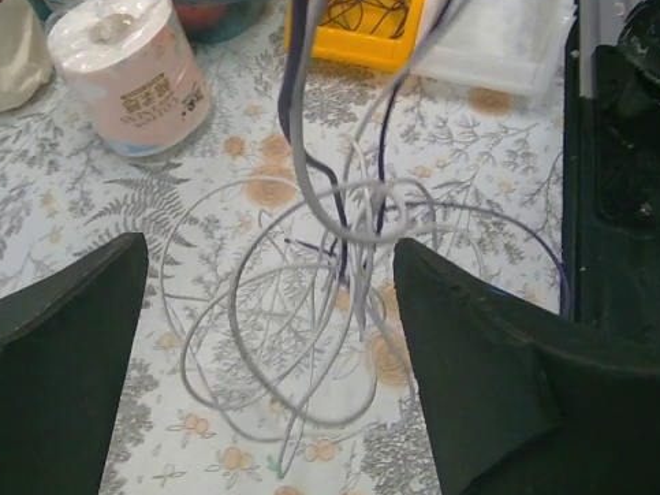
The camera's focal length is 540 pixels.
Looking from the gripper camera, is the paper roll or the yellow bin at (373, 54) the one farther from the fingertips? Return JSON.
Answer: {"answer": "yellow bin"}
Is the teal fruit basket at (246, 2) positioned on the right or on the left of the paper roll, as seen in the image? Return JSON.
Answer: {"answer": "right"}
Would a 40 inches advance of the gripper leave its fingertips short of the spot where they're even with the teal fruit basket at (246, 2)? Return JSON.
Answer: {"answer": false}
